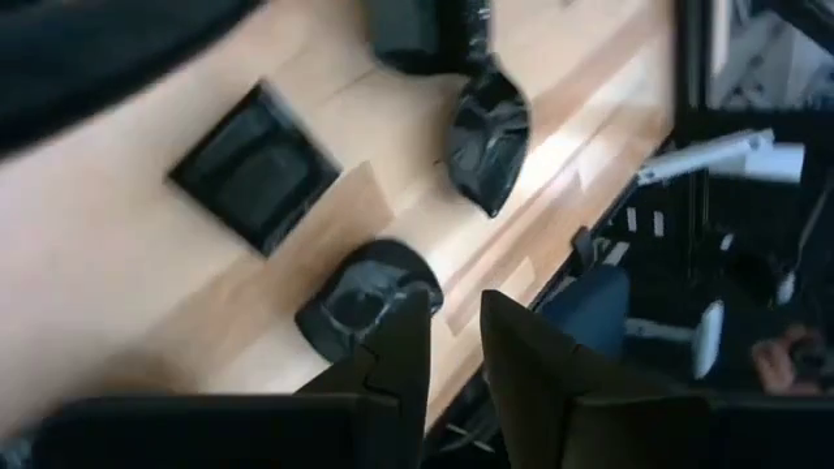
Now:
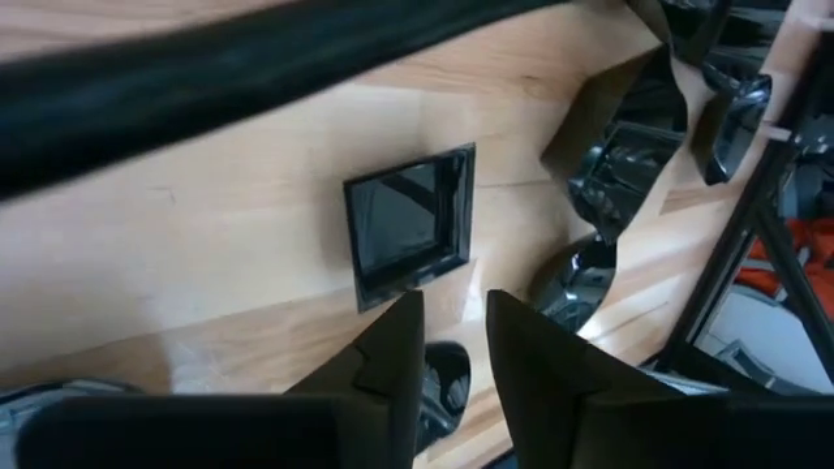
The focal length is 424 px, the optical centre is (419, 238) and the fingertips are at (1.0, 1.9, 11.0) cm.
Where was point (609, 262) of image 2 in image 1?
[512, 89]
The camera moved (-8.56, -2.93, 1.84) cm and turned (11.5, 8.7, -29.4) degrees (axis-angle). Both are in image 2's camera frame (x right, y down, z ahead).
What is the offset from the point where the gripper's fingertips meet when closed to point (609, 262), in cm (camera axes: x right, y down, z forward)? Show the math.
Same point in image 1: (512, 89)
Lens distortion: small
With the camera's turn undone = (512, 89) rotated by (-11.5, -8.7, 29.4) degrees = (483, 223)
Disparity in x = 483 − 609 = -126 px
Pixels from centre = 483 − 419 = 64 px
Depth = (focal length × move right − pixels from centre × move ahead) / disparity = (424 × (-8.56) − 64 × 1.84) / (-126) = (-3629.44 − 117.76) / (-126) = -3747.2 / (-126) = 29.7 cm
Right of the camera = (x − centre x) × depth / focal length = (609 − 419) × 29.7 / 424 = 13.3 cm
Down from the camera = (y − centre y) × depth / focal length = (262 − 238) × 29.7 / 424 = 1.7 cm
From the fingertips = (right, down, depth) − fingertips = (13.3, 1.7, 29.7) − (1.0, 1.9, 11.0) = (12.3, -0.2, 18.7) cm
Between the fingers? no
